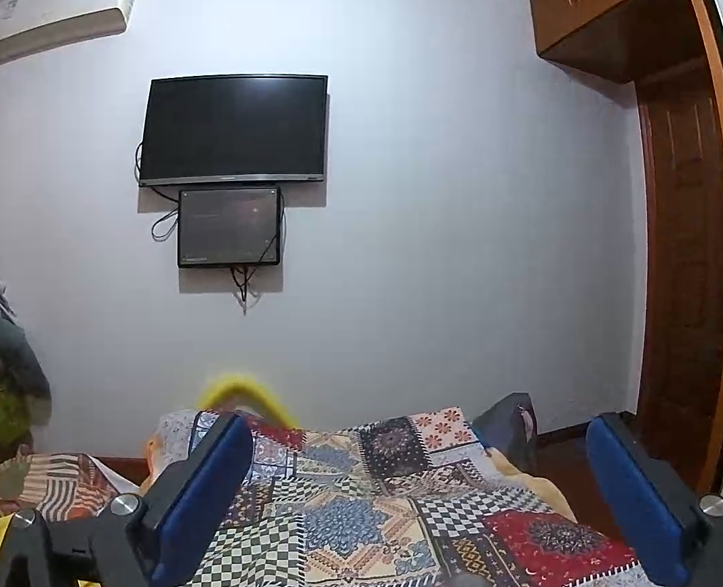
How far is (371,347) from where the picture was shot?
1.692 metres

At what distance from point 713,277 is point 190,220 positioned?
7.443 feet

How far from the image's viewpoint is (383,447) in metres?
0.951

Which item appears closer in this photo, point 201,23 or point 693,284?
point 201,23

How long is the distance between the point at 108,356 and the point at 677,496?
1.803 meters

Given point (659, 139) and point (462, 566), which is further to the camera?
point (659, 139)

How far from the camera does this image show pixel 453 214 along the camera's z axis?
172.5 centimetres

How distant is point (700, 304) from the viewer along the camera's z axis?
1.513 meters

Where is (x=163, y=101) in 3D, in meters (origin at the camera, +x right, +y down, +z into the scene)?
(-0.801, -0.744, 1.384)

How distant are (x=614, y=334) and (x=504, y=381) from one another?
757mm

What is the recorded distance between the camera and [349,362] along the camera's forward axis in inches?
66.04

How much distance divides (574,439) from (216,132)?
228.1 cm

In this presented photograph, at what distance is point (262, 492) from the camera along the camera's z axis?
677mm

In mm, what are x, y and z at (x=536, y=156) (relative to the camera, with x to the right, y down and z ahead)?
(818, -667, 1792)

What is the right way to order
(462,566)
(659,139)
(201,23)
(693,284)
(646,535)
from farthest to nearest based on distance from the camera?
(659,139) > (693,284) > (201,23) > (462,566) > (646,535)

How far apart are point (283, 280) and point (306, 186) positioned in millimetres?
376

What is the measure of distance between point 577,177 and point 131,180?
2.059 meters

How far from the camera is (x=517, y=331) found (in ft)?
6.006

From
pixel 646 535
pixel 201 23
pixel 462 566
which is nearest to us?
pixel 646 535

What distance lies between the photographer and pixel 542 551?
1.399 feet

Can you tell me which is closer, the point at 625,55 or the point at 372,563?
the point at 372,563

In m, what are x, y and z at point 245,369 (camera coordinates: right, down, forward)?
(-0.467, 0.297, 1.593)

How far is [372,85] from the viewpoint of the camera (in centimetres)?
161.5
